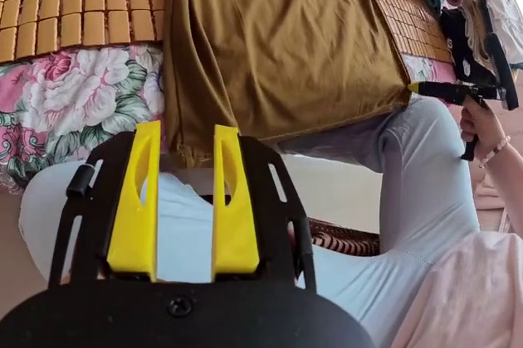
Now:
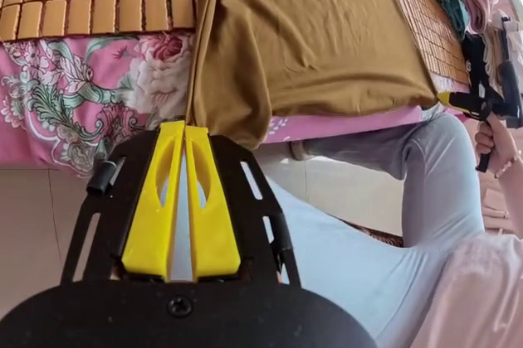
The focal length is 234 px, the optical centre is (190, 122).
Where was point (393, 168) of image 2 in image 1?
[370, 160]
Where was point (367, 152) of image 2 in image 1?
[341, 146]
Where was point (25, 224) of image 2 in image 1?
[7, 241]
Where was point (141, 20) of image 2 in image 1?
[34, 44]
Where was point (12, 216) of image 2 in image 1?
out of view
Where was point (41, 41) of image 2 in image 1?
out of view
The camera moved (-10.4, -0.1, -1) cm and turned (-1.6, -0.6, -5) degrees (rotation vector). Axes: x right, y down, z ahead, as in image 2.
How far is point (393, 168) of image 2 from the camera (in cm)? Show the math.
Same point in image 1: (370, 160)
Lens distortion: too large to triangulate
Depth ≈ 48.4 cm
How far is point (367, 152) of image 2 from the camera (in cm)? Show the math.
Same point in image 1: (341, 146)
Lens distortion: too large to triangulate
Depth ≈ 54.6 cm
